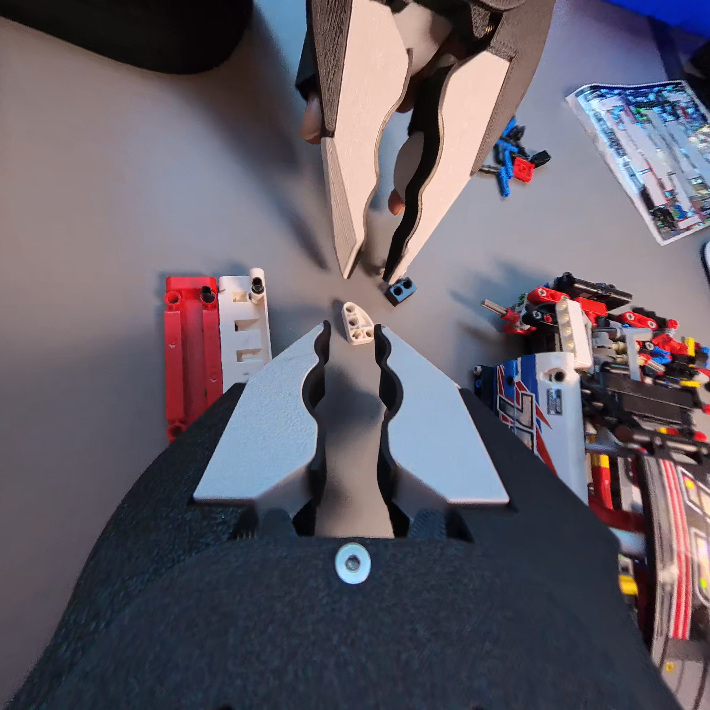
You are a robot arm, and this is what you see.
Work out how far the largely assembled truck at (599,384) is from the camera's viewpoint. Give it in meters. About 0.140 meters.
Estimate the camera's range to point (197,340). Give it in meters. About 0.149 meters.
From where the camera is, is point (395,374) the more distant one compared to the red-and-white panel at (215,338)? No.
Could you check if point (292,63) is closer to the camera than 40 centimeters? Yes.
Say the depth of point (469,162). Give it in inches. About 5.5 inches.
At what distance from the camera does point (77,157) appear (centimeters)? About 16.2 centimeters.
